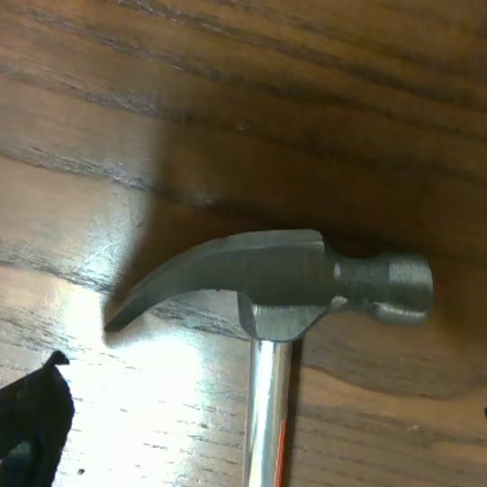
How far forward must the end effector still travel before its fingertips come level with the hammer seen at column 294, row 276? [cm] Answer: 0.6 cm more.
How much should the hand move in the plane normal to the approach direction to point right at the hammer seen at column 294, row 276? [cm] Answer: The gripper should go 0.4 cm to the right and 2.8 cm up.
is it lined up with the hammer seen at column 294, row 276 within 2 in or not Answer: Yep.
